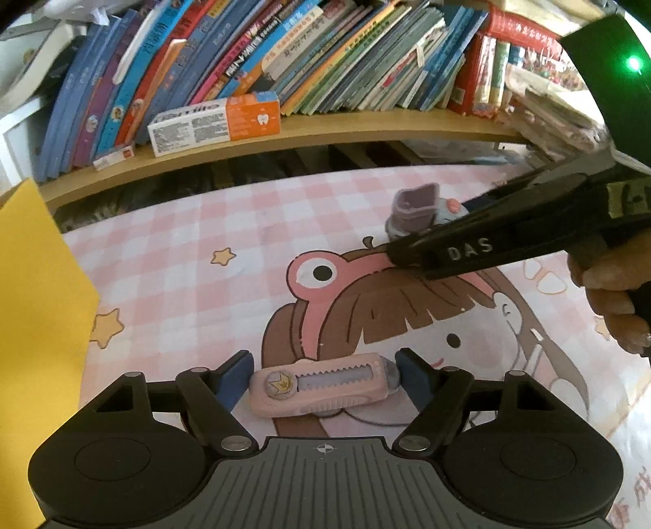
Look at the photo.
(1) What's the camera depth reading for the point at x=86, y=310? Tell me briefly.
Solution: It's roughly 17 cm from the lens.
(2) What's the camera depth reading for the point at x=556, y=322? Tell me briefly.
Solution: It's roughly 18 cm from the lens.
(3) What's the camera depth reading for the point at x=416, y=340? Tell me briefly.
Solution: It's roughly 18 cm from the lens.
(4) What's the camera depth reading for the point at x=191, y=103? Tell me briefly.
Solution: It's roughly 29 cm from the lens.
(5) What's the camera depth reading for the point at x=213, y=432? Tell me briefly.
Solution: It's roughly 6 cm from the lens.
(6) What's the camera depth reading for the point at x=582, y=300? Tell me briefly.
Solution: It's roughly 20 cm from the lens.
(7) Where along the depth axis is the point at x=335, y=396, counting from the camera? Tell me briefly.
Solution: The camera is 12 cm from the point at x=335, y=396.
(8) Using depth, how far is the point at x=335, y=396 from the point at x=213, y=432? Tell me briefly.
Solution: The distance is about 7 cm.
